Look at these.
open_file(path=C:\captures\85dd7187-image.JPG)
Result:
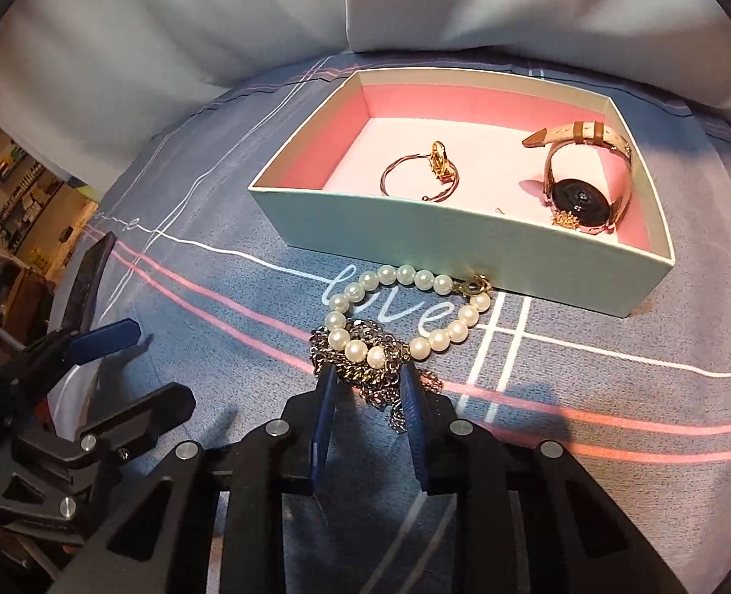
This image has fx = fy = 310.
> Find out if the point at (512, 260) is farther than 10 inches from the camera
No.
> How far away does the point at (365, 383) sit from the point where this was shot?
Estimated at 5 inches.
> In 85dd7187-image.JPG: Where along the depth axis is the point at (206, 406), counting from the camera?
Approximately 5 inches.
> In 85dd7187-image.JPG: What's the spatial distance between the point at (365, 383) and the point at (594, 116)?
About 9 inches, straight-line.
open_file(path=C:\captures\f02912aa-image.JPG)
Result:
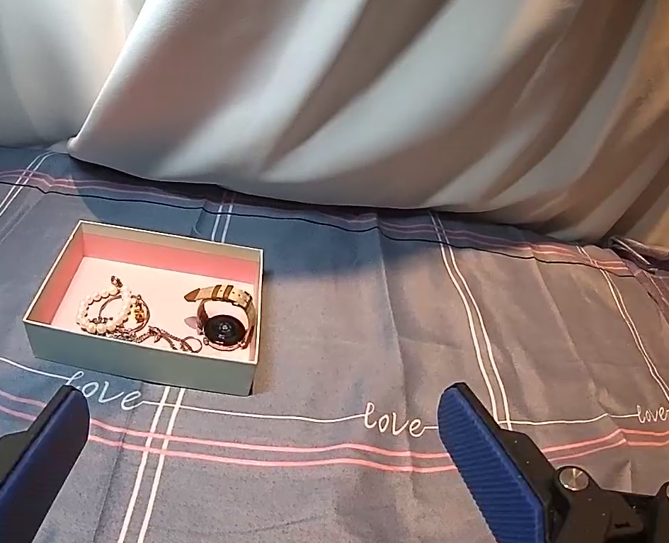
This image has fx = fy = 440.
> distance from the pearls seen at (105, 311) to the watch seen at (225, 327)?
approx 5 inches
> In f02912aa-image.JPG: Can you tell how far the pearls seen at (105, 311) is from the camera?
It's about 15 inches away.
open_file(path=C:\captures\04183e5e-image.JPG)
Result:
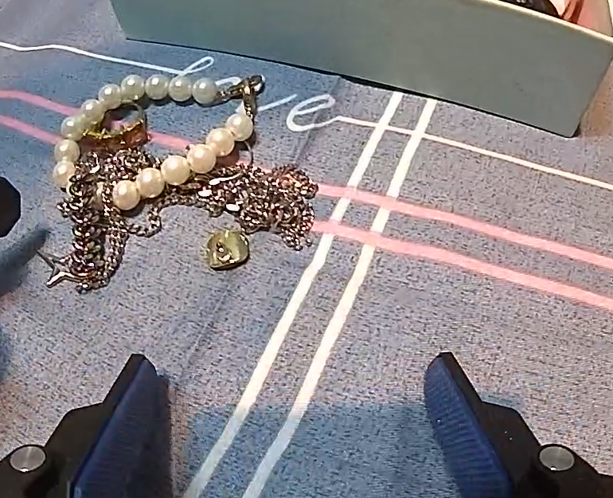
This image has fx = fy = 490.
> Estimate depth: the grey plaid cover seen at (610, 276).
5 inches from the camera.
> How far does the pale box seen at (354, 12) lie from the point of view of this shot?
Somewhere near 6 inches.
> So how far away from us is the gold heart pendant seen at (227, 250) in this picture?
I'd say 6 inches.
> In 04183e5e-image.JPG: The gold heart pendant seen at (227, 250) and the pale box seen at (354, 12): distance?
Looks like 4 inches.
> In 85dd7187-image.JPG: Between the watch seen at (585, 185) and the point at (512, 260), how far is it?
Somewhere around 4 inches.
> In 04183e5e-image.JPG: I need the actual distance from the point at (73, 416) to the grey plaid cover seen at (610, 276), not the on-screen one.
I get 6 inches.
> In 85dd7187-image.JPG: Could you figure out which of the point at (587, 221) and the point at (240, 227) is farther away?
The point at (240, 227), I'd say.
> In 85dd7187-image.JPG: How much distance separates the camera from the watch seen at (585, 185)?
Roughly 6 inches.
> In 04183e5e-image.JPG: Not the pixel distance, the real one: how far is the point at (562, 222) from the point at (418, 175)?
Roughly 2 inches in a straight line.
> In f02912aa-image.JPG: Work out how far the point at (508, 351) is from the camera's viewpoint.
Approximately 18 inches.
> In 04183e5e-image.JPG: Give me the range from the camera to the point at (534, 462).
3 inches, roughly.
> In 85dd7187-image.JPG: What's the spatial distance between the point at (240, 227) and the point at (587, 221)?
That's roughly 9 inches.
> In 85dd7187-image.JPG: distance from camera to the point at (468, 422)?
Maybe 3 inches.
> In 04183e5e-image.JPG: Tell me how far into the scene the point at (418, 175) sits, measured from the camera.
Its depth is about 6 inches.
